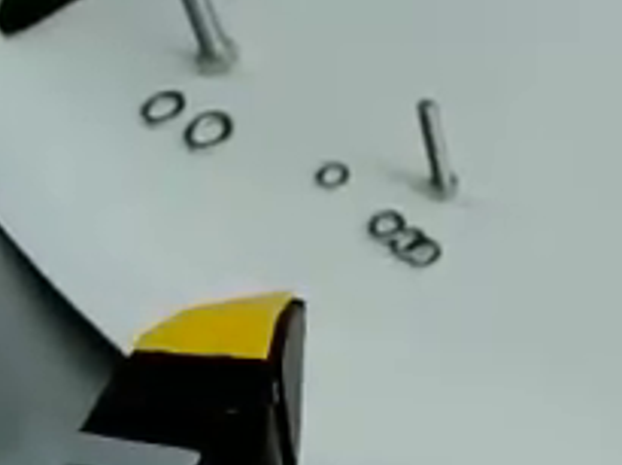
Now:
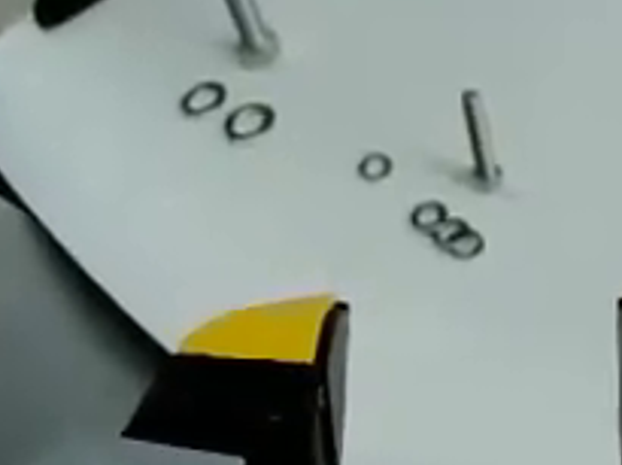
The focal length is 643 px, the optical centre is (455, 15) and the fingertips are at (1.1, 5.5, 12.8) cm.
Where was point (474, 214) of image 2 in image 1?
[431, 223]
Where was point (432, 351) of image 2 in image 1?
[390, 358]
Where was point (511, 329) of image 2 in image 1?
[469, 337]
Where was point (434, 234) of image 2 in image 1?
[391, 243]
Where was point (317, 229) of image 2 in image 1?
[273, 237]
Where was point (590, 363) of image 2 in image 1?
[548, 371]
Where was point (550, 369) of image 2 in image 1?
[510, 378]
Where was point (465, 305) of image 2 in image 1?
[423, 313]
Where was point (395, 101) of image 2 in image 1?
[354, 111]
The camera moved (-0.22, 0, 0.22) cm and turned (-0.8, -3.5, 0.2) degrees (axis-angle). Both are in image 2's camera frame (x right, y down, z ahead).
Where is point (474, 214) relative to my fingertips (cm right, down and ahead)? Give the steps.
Same point in image 1: (431, 223)
Lens distortion: small
Corrected for the turn = (431, 223) rotated by (0.8, 3.5, -0.2) degrees = (471, 213)
Disparity in x = 471 - 474 = -3 px, too small to triangulate
Estimated depth ≈ 30.9 cm
Right of the camera ≈ 1.0 cm
Down from the camera ≈ 9.9 cm
From the fingertips = (right, down, depth) - fingertips = (1.0, 9.9, 30.9) - (1.1, 5.5, 12.8) = (-0.1, 4.4, 18.1) cm
Is that point where the fingertips would close? no
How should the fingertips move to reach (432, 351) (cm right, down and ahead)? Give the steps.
Same point in image 1: (390, 358)
Lens distortion: too large to triangulate
Estimated depth ≈ 25.0 cm
Right of the camera ≈ -1.0 cm
Down from the camera ≈ 14.5 cm
From the fingertips = (right, down, depth) - fingertips = (-1.0, 14.5, 25.0) - (1.1, 5.5, 12.8) = (-2.1, 9.0, 12.2) cm
Is that point where the fingertips would close? no
